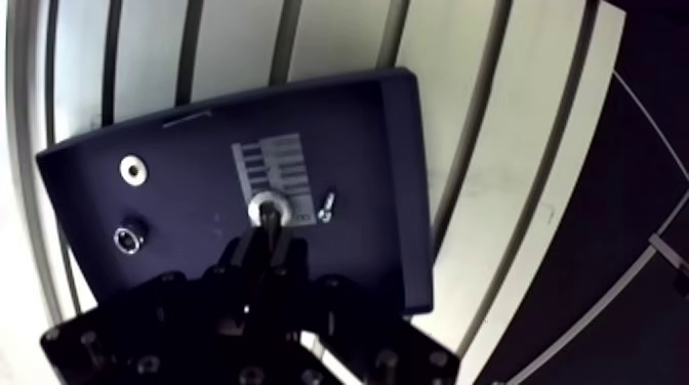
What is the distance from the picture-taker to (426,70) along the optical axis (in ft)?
0.590

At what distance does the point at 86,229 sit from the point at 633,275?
1.820 meters

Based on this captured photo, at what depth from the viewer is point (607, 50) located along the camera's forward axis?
6.56 inches

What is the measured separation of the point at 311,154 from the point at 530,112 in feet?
0.383

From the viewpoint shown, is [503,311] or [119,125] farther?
[503,311]

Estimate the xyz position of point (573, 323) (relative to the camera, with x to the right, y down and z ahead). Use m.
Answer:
(1.045, 0.538, 1.478)

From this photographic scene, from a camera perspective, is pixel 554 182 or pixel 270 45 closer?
pixel 270 45

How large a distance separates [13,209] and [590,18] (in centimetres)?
38.9

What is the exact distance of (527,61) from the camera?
0.572ft

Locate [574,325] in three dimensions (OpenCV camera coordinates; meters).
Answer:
(1.048, 0.547, 1.472)

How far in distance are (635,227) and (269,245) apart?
1655 millimetres

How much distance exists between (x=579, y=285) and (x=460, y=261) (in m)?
1.521

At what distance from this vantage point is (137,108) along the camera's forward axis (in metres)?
0.193

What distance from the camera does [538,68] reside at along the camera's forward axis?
0.574ft

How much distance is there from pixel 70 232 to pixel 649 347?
2.288 meters

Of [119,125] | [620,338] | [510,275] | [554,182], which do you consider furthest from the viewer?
[620,338]

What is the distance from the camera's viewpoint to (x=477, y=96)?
0.190 m

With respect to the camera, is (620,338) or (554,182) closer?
(554,182)

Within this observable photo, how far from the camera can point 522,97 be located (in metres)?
0.182

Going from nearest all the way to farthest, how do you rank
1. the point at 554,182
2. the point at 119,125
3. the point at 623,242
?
the point at 119,125 → the point at 554,182 → the point at 623,242

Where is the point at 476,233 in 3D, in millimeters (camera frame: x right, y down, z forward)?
(78, 18, 216)

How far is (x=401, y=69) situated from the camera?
0.159 m

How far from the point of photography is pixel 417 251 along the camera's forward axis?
7.37 inches
